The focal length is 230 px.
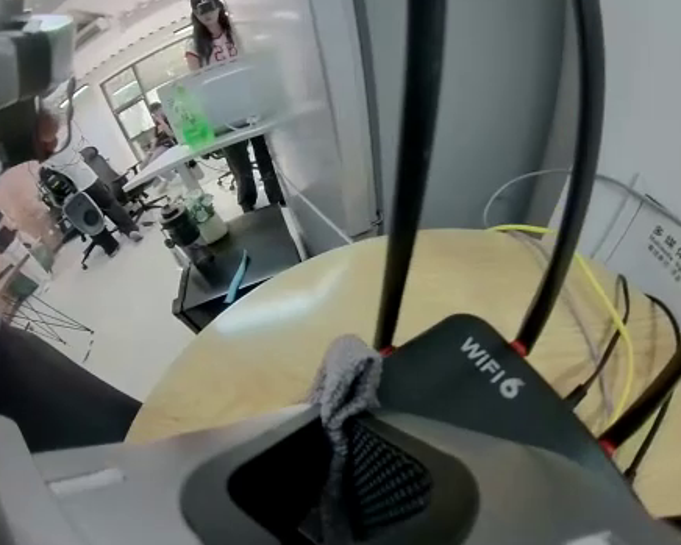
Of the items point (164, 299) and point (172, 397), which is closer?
point (172, 397)

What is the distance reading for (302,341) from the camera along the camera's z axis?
0.626ft

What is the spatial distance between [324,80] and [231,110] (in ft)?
2.49

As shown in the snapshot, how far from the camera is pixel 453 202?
1.302 feet

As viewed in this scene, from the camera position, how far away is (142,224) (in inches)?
103.45

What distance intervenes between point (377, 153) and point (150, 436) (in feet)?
1.24

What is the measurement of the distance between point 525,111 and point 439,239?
0.37 meters

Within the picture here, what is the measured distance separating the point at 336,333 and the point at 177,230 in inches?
24.23

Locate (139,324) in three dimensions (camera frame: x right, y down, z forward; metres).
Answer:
(-1.522, 0.368, 1.428)

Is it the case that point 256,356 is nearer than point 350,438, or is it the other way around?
point 350,438

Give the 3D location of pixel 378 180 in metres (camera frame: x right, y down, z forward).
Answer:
(0.051, -0.122, 0.303)

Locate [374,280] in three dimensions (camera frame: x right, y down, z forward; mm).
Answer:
(33, 7, 228)

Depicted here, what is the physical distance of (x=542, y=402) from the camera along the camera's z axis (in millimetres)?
90

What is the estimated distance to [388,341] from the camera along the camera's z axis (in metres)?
0.14

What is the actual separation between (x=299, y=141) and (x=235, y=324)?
12.15 inches

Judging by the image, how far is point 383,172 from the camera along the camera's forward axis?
0.30 metres

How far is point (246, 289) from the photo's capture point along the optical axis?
1.926 feet

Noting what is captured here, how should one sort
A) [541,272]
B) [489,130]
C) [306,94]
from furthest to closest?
[489,130]
[306,94]
[541,272]

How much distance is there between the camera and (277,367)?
0.18 metres

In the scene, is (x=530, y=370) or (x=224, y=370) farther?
(x=224, y=370)

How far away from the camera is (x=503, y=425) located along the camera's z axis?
0.289ft

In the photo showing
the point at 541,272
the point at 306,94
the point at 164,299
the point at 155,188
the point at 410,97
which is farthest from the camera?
the point at 155,188

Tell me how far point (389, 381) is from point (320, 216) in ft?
1.13
